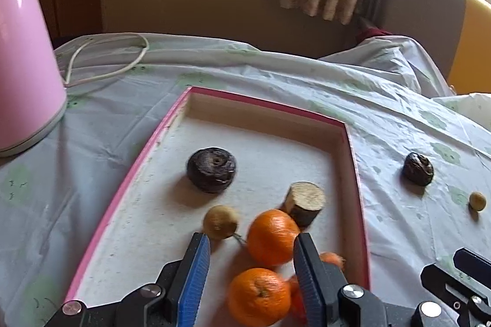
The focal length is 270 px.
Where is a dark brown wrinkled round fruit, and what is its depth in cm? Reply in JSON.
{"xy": [211, 167], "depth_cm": 22.2}
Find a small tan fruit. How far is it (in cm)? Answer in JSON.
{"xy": [477, 201], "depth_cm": 26.7}
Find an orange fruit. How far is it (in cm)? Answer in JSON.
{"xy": [257, 294], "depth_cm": 14.4}
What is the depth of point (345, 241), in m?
0.218
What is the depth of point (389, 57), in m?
0.651
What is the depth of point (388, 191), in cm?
27.4
